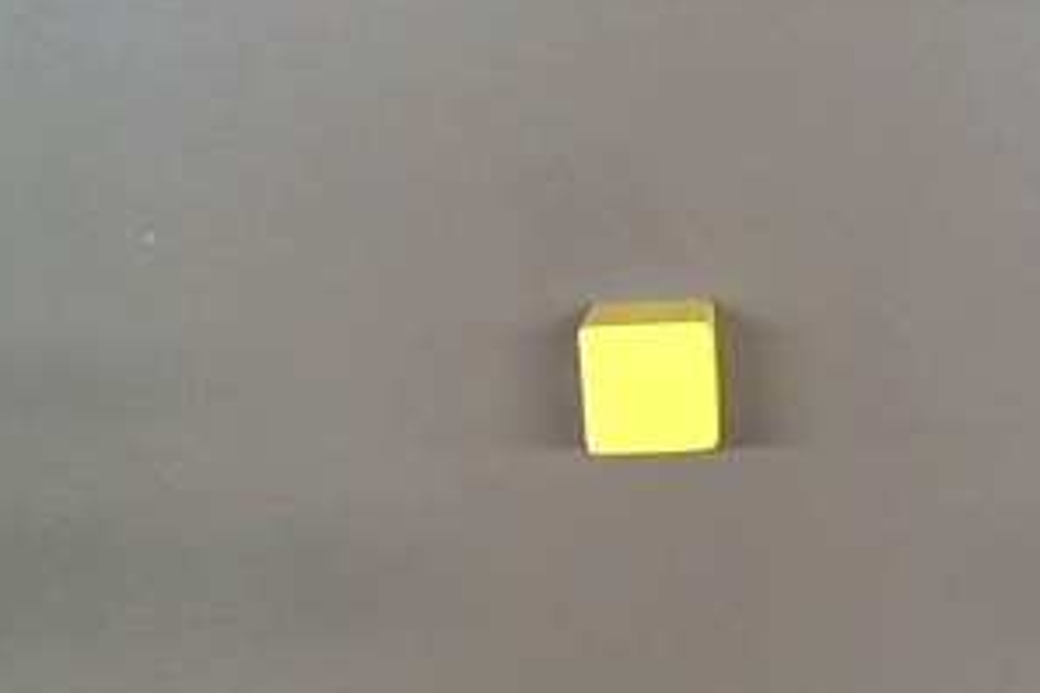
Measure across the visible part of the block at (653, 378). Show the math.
Actual size ≈ 5.2 cm
Edges: (580, 382), (720, 375)
Size in pixels = sqrt((720 - 580)^2 + (382 - 375)^2) = 140 px
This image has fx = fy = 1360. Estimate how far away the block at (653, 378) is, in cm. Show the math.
Distance = focal length * actual size / size in pixels = 1360 * 5.2 / 140 = 50.5 cm
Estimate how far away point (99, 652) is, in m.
0.58
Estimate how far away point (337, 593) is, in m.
0.57
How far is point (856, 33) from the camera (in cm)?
52.1
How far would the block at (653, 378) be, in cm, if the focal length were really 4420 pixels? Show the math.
Distance = focal length * actual size / size in pixels = 4420 * 5.2 / 140 = 164.2 cm
